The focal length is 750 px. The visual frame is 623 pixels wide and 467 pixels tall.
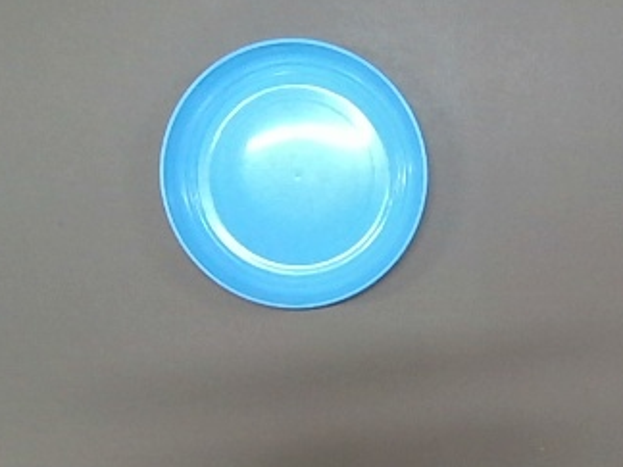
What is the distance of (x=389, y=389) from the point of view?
58.5cm

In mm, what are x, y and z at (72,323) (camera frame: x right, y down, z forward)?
(-188, 72, 604)

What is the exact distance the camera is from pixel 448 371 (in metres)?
0.58

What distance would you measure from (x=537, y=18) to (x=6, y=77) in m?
0.41

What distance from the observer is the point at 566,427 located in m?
0.57

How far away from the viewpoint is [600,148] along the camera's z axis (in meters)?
0.56

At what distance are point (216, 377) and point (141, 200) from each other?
0.15m

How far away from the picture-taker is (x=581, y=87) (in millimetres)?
562

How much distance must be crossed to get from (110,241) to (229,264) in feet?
0.32

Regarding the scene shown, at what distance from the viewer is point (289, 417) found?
593mm

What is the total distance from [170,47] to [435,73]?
202 mm

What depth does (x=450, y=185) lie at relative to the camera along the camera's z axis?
57.4 cm

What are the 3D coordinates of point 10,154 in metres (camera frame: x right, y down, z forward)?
(-0.230, -0.059, 0.601)

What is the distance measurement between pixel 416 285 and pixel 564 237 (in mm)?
122

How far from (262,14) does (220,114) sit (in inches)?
3.23

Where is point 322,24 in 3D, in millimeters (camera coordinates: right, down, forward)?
(9, -157, 576)

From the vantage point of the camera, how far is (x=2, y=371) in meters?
0.61

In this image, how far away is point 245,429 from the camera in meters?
0.60
